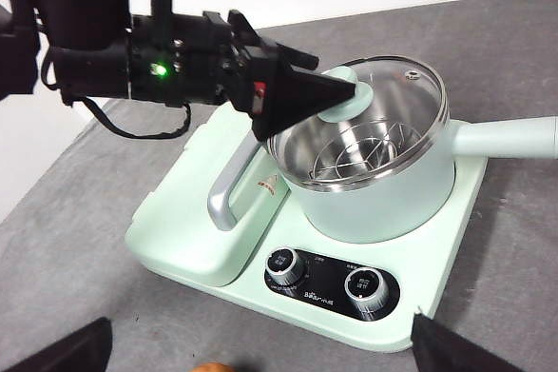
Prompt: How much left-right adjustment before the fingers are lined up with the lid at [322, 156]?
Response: right 2.2 in

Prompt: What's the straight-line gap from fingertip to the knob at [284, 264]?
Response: roughly 11.2 in

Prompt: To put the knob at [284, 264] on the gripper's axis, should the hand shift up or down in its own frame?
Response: down

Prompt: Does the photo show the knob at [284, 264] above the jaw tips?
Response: yes

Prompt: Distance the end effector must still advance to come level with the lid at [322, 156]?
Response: roughly 11.4 in

